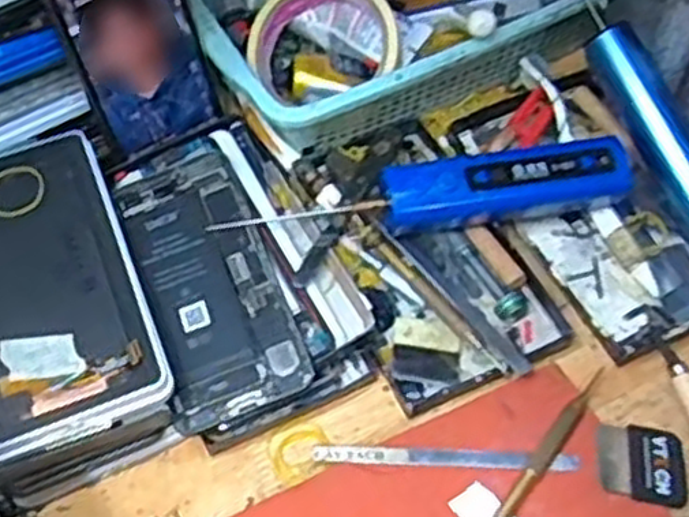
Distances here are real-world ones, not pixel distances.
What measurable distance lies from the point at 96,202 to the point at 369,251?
155 mm

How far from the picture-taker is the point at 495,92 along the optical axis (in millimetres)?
607

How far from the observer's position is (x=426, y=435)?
481mm

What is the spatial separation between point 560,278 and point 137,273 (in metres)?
0.232

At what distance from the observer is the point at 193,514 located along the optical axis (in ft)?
1.522

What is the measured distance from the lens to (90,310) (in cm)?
46.3

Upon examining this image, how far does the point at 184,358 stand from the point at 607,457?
21.7 centimetres

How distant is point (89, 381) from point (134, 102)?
177 mm

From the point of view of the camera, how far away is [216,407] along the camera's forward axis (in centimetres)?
46.7

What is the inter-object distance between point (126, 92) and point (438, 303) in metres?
0.215

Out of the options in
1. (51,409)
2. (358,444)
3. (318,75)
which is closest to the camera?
(51,409)

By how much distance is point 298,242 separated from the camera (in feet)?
1.713

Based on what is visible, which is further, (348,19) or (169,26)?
(348,19)

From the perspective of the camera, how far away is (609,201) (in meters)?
0.532

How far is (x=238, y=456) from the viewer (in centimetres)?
47.9

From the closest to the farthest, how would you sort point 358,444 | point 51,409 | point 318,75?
point 51,409, point 358,444, point 318,75

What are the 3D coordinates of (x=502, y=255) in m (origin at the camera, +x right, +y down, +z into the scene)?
(0.085, -0.002, 0.518)

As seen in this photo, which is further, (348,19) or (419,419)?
(348,19)

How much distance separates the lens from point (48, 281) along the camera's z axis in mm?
473

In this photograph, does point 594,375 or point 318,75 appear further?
point 318,75

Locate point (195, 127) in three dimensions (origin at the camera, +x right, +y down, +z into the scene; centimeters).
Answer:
(-9.2, -8.1, 56.2)

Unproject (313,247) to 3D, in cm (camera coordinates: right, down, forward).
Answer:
(-1.8, -0.6, 51.5)

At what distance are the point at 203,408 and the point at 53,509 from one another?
0.309 feet
